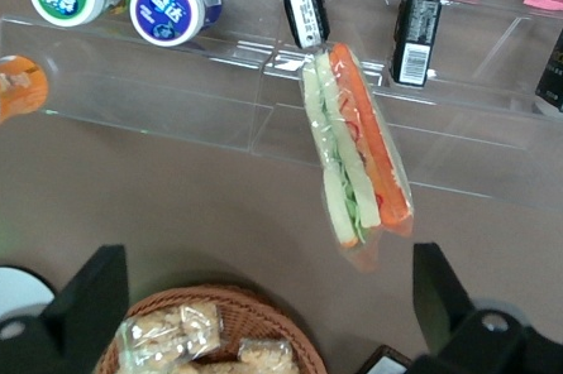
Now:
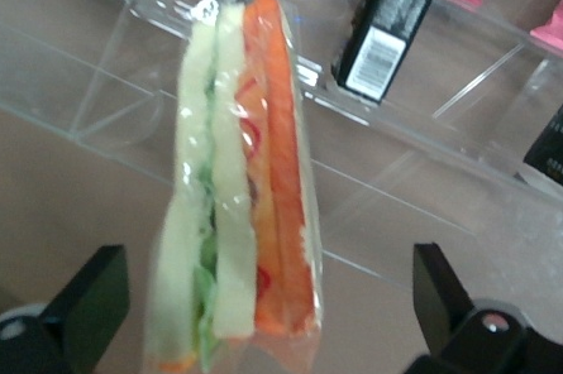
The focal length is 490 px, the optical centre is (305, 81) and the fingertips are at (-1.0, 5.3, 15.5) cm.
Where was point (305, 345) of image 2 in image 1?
[406, 222]
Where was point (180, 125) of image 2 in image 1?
[314, 132]
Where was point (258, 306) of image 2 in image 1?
[380, 211]
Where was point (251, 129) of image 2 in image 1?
[353, 126]
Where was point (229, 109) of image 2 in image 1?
[338, 118]
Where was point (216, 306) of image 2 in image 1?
[361, 214]
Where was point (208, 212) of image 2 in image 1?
[343, 173]
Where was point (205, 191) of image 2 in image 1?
[338, 163]
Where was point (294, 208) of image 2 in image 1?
[385, 161]
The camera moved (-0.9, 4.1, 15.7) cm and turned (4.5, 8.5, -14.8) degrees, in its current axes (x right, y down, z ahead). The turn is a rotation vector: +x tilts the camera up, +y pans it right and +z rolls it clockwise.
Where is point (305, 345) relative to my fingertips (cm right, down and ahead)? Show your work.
In image 1: (406, 222)
Lens distortion: small
With the camera's turn undone = (406, 222) rotated by (-4.5, -8.5, 14.8) degrees = (290, 274)
Disparity in y = 274 - 345 = -71 px
Pixels from centre = 274 - 81 = 193 px
Depth = (focal length * move down - pixels from centre * move ahead) / disparity = (490 * 4.1 - 193 * 15.7) / (-71) = (2009 - 3030.1) / (-71) = -1021.1 / (-71) = 14.4 cm
Right of the camera = (x - centre x) * depth / focal length = (305 - 305) * 14.4 / 490 = 0.0 cm
Down from the camera = (y - centre y) * depth / focal length = (345 - 81) * 14.4 / 490 = 7.8 cm
Offset = (right, down, depth) - fingertips = (0.0, 7.8, 14.4) - (-1.0, 5.3, 15.5) = (1.0, 2.5, -1.1) cm
Between the fingers? no
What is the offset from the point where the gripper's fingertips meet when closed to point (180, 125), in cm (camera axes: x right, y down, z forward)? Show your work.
In image 1: (314, 132)
Lens distortion: small
With the camera's turn undone = (314, 132) rotated by (-4.5, -8.5, 14.8) degrees = (223, 163)
Disparity in x = 223 - 180 = 43 px
Pixels from centre = 223 - 305 = -82 px
Depth = (focal length * move right - pixels from centre * move ahead) / disparity = (490 * (-0.9) - (-82) * 15.7) / 43 = (-441 - (-1287.4)) / 43 = 846.4 / 43 = 19.7 cm
Right of the camera = (x - centre x) * depth / focal length = (180 - 305) * 19.7 / 490 = -5.0 cm
Down from the camera = (y - centre y) * depth / focal length = (125 - 81) * 19.7 / 490 = 1.8 cm
Offset = (right, down, depth) - fingertips = (-5.0, 1.8, 19.7) - (-1.0, 5.3, 15.5) = (-4.0, -3.5, 4.2) cm
Between the fingers? no
